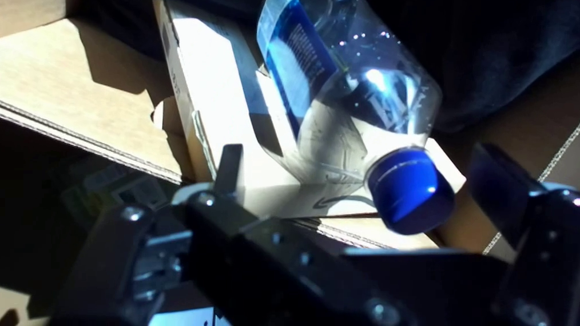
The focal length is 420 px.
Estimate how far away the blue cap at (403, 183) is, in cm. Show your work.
Real span ≈ 3.3 cm
Endpoints: (385, 155), (432, 227)
Span in pixels = √((432 - 385)² + (227 - 155)²) = 86 px
Depth = focal length · real span / span in pixels = 420 · 3.3 / 86 = 16.1 cm
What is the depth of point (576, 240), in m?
0.091
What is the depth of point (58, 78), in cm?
24.3
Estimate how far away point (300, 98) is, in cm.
20.8
